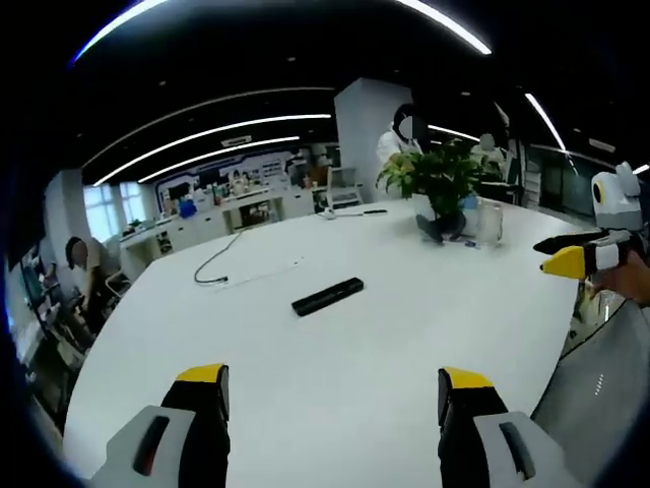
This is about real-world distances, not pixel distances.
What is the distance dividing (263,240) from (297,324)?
0.556m

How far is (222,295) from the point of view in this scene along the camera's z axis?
46.9 cm

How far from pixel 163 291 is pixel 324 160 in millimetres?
4483

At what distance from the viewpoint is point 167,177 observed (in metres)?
3.442

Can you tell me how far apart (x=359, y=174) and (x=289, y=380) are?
2914mm

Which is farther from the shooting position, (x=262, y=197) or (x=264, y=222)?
(x=264, y=222)

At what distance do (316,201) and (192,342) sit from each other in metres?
2.461

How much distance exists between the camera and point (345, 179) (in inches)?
107.99

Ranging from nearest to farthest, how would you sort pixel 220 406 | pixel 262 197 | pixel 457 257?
pixel 220 406, pixel 457 257, pixel 262 197

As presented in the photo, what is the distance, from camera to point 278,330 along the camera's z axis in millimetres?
345

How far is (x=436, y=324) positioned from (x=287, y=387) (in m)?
0.243

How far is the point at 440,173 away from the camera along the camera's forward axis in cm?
59.3

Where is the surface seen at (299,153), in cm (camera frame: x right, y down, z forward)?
(-81.3, -238.4, 436.9)

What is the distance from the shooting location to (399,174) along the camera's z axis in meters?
0.684

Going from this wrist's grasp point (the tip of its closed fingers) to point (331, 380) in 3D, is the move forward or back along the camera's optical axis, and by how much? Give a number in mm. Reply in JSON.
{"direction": "forward", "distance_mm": 121}

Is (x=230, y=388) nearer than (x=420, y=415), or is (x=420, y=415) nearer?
(x=420, y=415)

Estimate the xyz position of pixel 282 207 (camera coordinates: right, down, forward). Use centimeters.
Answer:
(-63.4, -62.0, 249.9)

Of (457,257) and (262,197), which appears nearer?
(457,257)

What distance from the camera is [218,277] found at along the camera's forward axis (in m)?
0.568

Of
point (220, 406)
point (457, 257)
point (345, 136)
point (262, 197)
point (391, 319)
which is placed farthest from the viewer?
point (345, 136)

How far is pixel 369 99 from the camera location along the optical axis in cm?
217.7

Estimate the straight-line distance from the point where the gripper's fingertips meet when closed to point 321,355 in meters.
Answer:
0.188

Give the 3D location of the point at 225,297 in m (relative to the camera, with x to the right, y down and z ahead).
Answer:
(-0.260, 0.091, 0.460)

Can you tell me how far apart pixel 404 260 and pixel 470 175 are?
0.370 metres

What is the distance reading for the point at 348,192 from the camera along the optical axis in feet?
8.911

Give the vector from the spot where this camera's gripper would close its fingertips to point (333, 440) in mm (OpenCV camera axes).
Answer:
(1, 141, 43)

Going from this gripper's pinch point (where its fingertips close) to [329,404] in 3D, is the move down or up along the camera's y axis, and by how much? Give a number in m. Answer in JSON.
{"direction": "down", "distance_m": 0.121}
